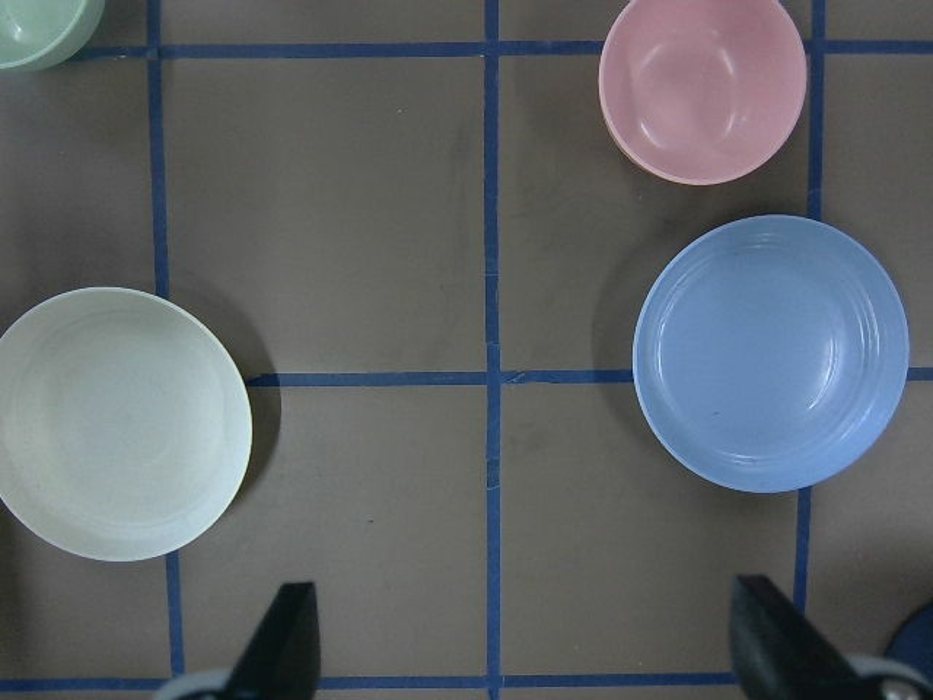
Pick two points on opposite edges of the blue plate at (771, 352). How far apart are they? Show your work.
True span ≈ 20.3 cm
Edges: (771, 215), (771, 492)
Apparent span = 492 - 215 = 277 px
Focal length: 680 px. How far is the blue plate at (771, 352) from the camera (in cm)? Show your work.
Depth = focal length × true span / apparent span = 680 × 20.3 / 277 = 49.8 cm
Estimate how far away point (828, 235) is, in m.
0.481
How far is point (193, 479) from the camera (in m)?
0.509
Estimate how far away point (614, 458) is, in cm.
51.7
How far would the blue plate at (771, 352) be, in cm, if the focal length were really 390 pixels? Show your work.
Depth = focal length × true span / apparent span = 390 × 20.3 / 277 = 28.6 cm
